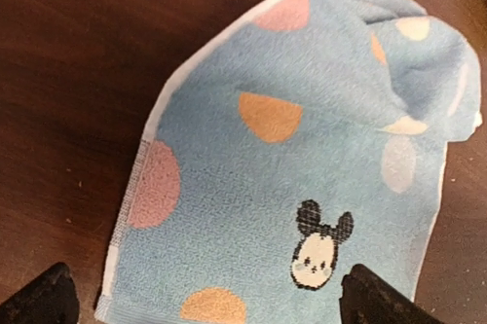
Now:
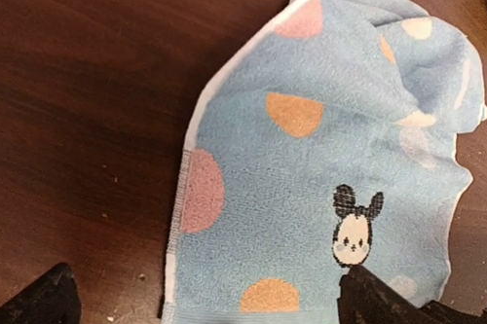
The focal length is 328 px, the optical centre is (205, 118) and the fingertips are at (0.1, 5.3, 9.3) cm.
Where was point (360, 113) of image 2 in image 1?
[341, 121]
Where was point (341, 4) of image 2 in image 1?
out of view
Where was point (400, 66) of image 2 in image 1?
[392, 68]
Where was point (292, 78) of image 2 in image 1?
[267, 74]
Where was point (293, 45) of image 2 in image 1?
[271, 38]
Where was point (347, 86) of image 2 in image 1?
[328, 86]
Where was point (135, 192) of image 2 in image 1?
[100, 197]
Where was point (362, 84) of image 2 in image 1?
[346, 84]
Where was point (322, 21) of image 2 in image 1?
[308, 15]
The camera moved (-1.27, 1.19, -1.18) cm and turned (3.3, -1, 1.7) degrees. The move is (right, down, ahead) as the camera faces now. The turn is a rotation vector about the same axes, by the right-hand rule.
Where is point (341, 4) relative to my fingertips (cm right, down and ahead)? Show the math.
Same point in image 1: out of view, so can't triangulate
Depth ≈ 20.4 cm
Right of the camera ≈ 9.3 cm
Down from the camera ≈ -7.8 cm
Offset = (right, down, depth) − fingertips = (9.3, -7.8, 20.4) − (0.1, 5.3, 9.3) = (9.2, -13.1, 11.1) cm
Would the fingertips close on that exact spot? no
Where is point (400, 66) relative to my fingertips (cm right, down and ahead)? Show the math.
Same point in image 1: (392, 68)
Lens distortion: large, but it mostly cancels out here
Without the rotation = (392, 68) rotated by (-3.3, 1, -1.7) degrees = (397, 81)
Disparity in y = 81 − 66 = 15 px
Pixels from centre = 81 − 118 = -37 px
Depth = (focal length × move down − pixels from centre × move ahead) ÷ disparity = (328 × 1.19 − (-37) × (-1.18)) ÷ 15 = (390.32 − 43.66) ÷ 15 = 346.66 ÷ 15 = 23.1 cm
Right of the camera ≈ 15.7 cm
Down from the camera ≈ -4.1 cm
Offset = (right, down, depth) − fingertips = (15.7, -4.1, 23.1) − (0.1, 5.3, 9.3) = (15.6, -9.4, 13.8) cm
Would the fingertips close on that exact spot? no
